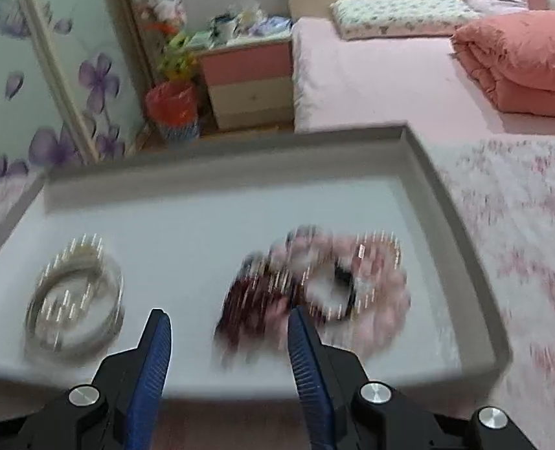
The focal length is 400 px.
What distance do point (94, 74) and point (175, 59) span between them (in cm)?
46.2

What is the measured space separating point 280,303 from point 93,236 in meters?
0.16

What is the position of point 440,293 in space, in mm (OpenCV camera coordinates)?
(91, 38, 207)

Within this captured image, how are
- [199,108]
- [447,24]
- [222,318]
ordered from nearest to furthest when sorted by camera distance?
[222,318] → [447,24] → [199,108]

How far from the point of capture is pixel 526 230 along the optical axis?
0.23 metres

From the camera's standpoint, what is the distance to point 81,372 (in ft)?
0.64

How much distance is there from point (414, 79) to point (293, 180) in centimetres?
107.3

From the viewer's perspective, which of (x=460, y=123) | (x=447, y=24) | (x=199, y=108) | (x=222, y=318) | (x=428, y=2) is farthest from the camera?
(x=199, y=108)

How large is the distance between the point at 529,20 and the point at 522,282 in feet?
3.75

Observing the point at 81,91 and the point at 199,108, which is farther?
the point at 199,108

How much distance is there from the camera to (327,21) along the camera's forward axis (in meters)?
1.80

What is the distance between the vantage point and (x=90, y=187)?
32.4cm

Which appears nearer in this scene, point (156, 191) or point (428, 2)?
point (156, 191)

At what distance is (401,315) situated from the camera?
192 mm

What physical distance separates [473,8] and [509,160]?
1.72m

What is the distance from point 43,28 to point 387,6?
58.15 inches

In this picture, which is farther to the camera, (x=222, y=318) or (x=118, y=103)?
(x=118, y=103)

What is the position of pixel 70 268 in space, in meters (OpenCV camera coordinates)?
(-0.145, 0.032, 0.254)

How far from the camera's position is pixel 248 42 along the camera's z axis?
5.656 feet

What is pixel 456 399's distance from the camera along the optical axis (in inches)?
6.02

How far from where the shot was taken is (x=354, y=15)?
153.9 centimetres

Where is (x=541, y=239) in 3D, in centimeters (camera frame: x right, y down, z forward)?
(17.7, 1.0, 22.4)

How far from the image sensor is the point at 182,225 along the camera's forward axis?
28.6 centimetres
